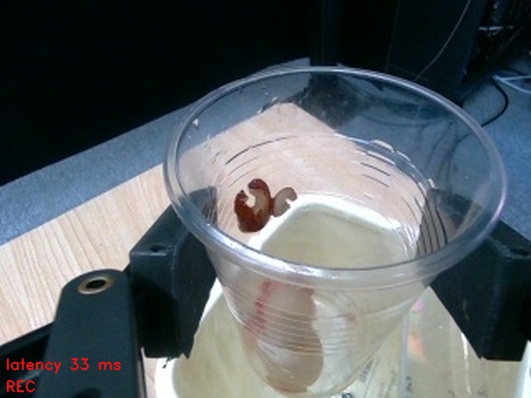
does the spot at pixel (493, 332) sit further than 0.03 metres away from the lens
yes
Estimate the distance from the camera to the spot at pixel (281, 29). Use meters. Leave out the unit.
1.41
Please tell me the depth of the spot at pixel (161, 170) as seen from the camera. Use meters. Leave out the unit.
0.50
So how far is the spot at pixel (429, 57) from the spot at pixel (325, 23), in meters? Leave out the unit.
0.39
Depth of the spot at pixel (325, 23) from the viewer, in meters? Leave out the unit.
1.34
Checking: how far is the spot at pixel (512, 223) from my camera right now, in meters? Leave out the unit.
1.10
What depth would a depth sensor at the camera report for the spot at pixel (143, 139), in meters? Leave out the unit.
1.38
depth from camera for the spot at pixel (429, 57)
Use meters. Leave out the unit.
1.26
